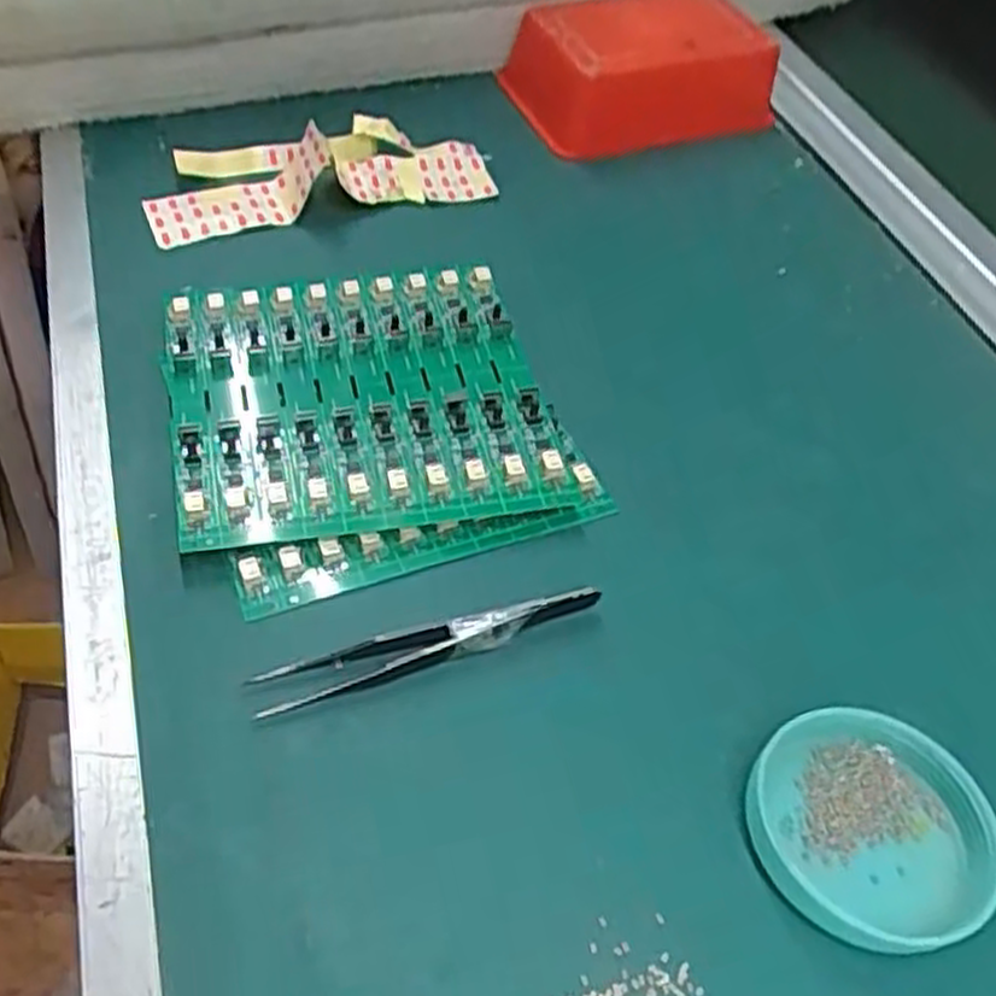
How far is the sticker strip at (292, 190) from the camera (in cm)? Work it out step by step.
Edge pixels: (141, 203), (478, 149)
True span ≈ 16.9 cm
Apparent span = √((478 − 141)² + (203 − 149)²) = 341 px
Focal length ≈ 950 px
Distance = focal length × true span ÷ apparent span = 950 × 16.9 ÷ 341 = 47.1 cm
